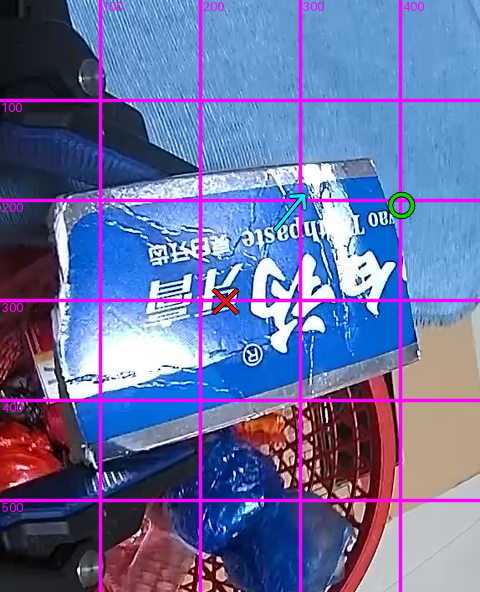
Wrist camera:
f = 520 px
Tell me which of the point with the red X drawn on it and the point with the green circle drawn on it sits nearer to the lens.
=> the point with the red X drawn on it
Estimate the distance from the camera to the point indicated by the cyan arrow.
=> about 11.5 centimetres
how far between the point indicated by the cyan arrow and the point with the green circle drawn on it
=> about 10.8 centimetres
